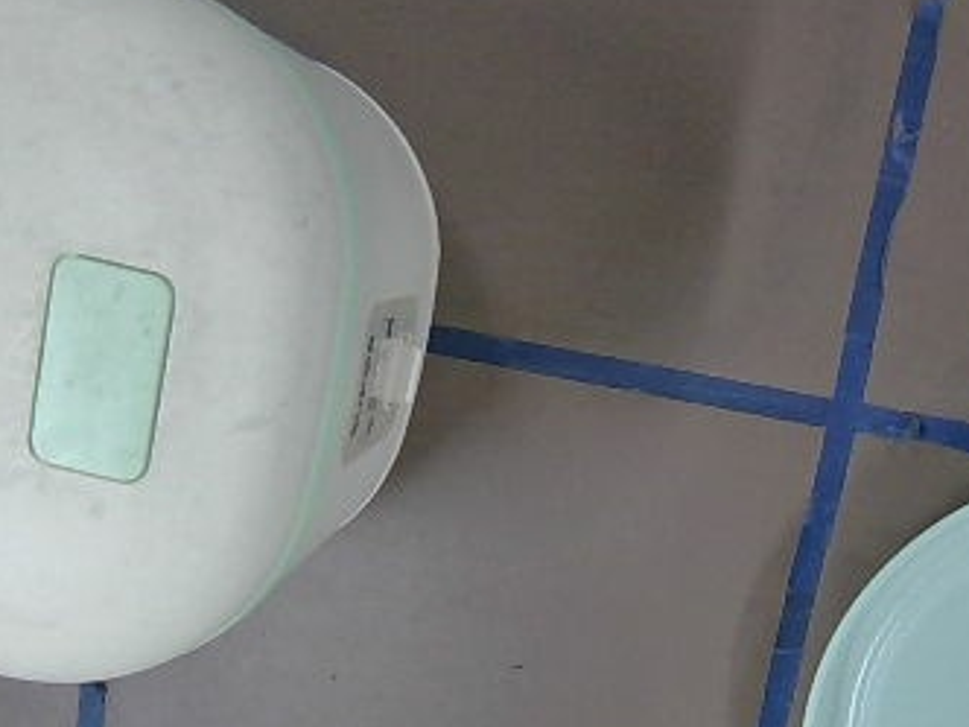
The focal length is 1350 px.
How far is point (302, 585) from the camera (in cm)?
48.6
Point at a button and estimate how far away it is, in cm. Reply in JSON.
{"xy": [109, 310], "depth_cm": 28.0}
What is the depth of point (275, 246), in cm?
28.3
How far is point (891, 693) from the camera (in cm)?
46.5
